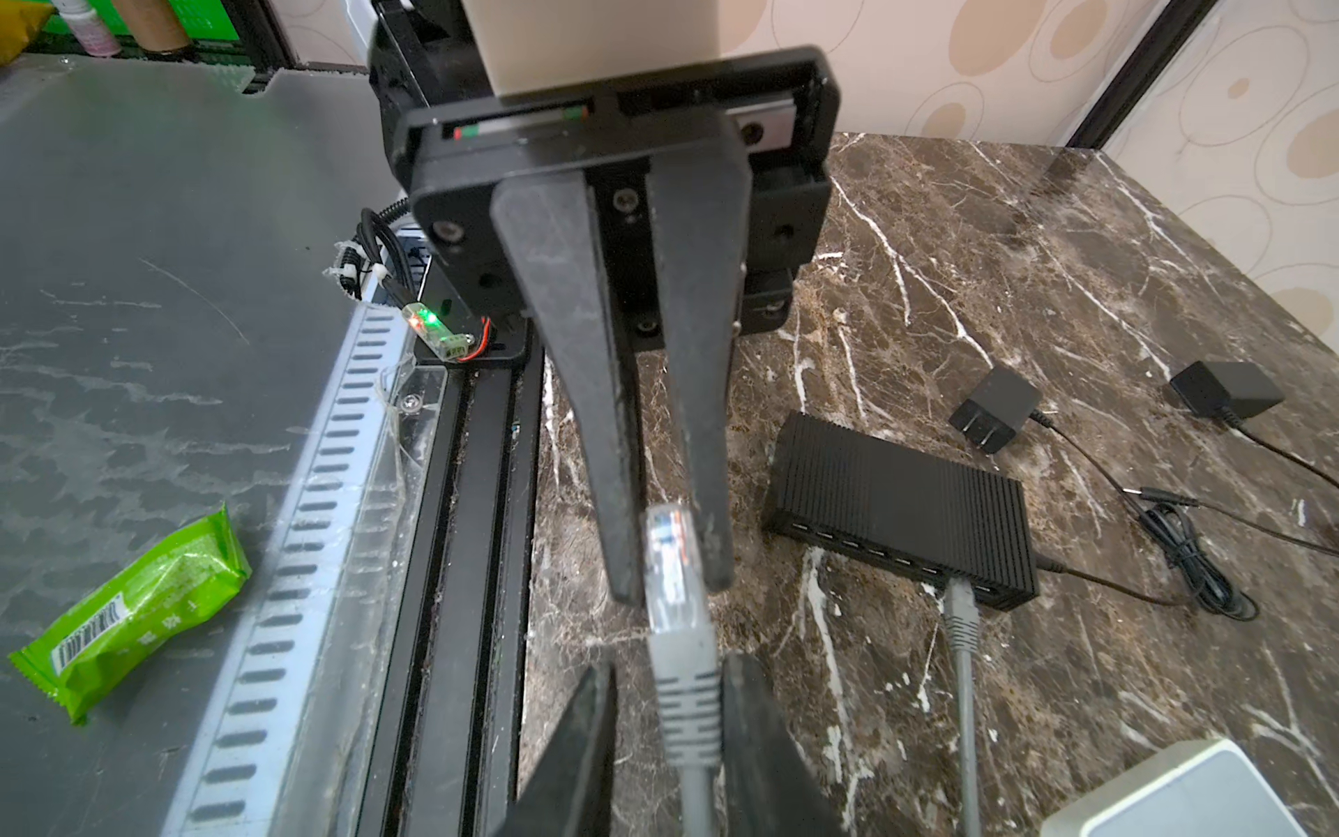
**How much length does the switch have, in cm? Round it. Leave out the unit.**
15

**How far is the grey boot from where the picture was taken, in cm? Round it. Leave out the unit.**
9

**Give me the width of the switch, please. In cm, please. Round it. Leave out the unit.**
7

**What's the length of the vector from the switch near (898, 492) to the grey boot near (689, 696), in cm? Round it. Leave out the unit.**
22

